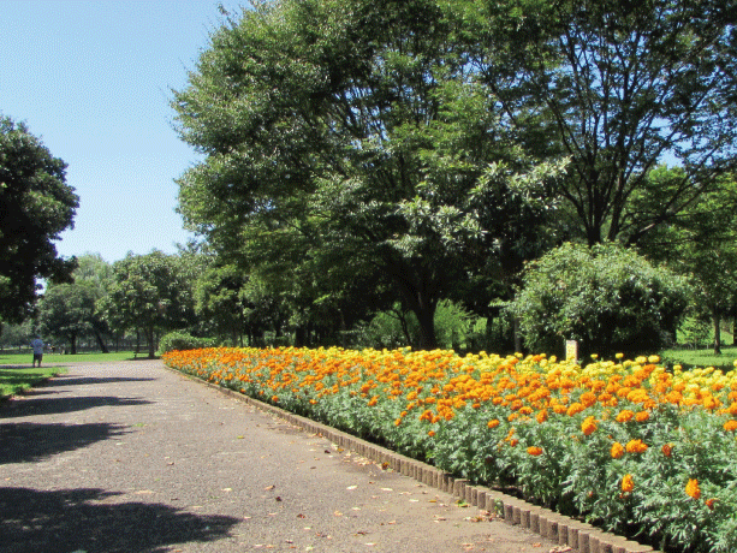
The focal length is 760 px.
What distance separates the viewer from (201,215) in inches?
980

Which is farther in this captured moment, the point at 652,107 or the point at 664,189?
the point at 664,189

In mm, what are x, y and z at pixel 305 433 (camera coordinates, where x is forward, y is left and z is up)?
(10788, 855, -2187)

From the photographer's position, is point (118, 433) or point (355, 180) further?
point (355, 180)

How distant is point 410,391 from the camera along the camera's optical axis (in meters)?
7.93

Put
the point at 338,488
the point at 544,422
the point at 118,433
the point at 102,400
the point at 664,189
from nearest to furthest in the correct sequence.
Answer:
the point at 544,422, the point at 338,488, the point at 118,433, the point at 102,400, the point at 664,189

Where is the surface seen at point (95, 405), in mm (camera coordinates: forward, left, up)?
(16760, 5701, -2722)

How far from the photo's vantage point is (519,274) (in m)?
16.7

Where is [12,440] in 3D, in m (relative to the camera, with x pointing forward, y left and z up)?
(11.24, 4.93, -2.29)

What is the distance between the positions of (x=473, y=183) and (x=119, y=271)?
54.0 metres

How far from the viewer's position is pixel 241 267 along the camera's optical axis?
25310mm

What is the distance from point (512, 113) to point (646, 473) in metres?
17.5

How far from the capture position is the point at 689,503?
386 cm

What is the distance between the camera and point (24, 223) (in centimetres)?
1821

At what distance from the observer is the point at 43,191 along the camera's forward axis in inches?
1059

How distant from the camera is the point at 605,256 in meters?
13.8

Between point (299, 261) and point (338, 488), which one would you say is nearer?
point (338, 488)

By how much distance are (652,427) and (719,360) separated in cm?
2463

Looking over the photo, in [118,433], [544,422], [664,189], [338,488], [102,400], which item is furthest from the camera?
[664,189]

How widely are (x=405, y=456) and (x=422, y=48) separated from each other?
17.0 metres

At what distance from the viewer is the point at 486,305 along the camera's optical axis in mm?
32245

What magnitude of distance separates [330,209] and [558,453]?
17029mm

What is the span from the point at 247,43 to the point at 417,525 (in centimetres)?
2007
